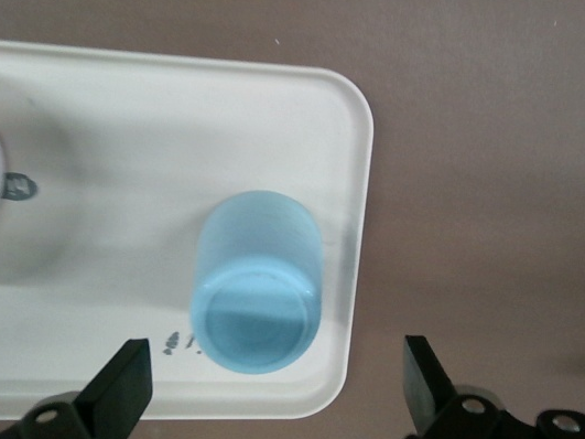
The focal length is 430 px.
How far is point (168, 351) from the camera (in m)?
0.266
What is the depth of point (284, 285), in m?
0.175
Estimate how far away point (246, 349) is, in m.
0.175
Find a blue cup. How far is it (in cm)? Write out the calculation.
Location: (256, 295)
Endpoints: (195, 275), (321, 290)
Size in the image = √((321 - 195)² + (290 - 275)²) = 127 px
Actual size ≈ 5.5 cm
Depth = focal length × actual size / size in the image = 430 × 5.5 / 127 = 18.6 cm
